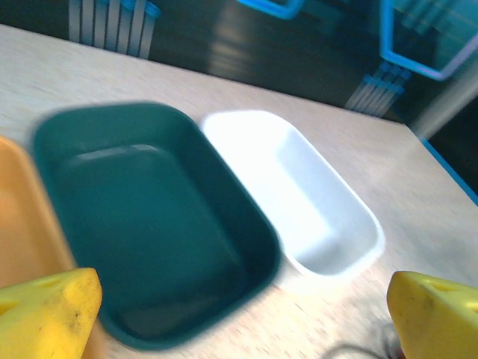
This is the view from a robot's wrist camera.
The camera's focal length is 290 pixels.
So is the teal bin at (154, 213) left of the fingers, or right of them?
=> The answer is left.
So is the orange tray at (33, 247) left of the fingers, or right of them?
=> The answer is left.
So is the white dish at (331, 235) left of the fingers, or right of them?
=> The answer is right.
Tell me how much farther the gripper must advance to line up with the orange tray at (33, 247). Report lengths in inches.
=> Something like 4.8 in.
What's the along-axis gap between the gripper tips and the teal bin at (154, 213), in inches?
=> Approximately 7.6 in.
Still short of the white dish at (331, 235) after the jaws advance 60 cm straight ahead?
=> nope
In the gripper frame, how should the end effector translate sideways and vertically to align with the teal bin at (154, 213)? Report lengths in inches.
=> To line the gripper up with the teal bin at (154, 213) in its own frame, it should move 3.8 in to the left and 4.0 in down.
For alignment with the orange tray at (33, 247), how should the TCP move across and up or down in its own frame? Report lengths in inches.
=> The gripper should go 7.0 in to the left and 3.5 in down.
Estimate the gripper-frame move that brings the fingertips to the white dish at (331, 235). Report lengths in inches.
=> Measured from the fingertips in the gripper frame, the white dish at (331, 235) lies 4.7 in to the right, 6.9 in down and 10.0 in forward.
